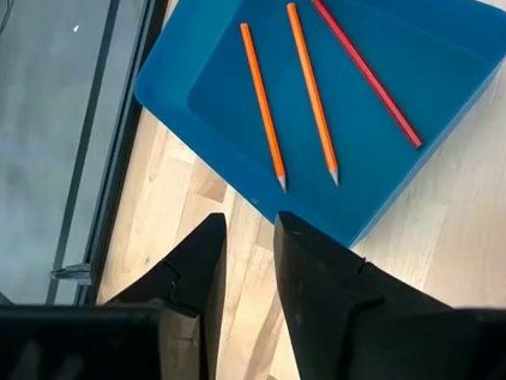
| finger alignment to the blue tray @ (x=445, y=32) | Right: 16cm, up: 5cm. |
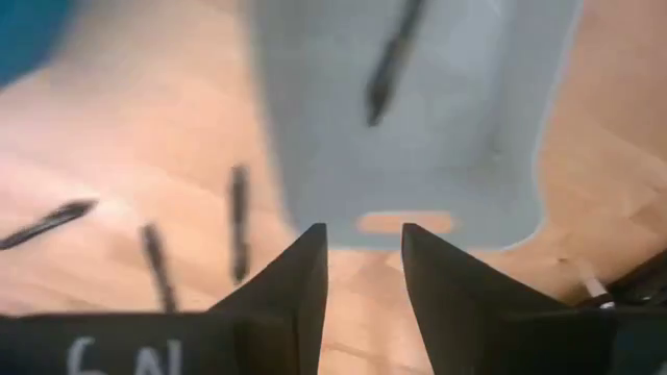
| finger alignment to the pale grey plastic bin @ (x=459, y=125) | Right: 8cm, up: 1cm. |
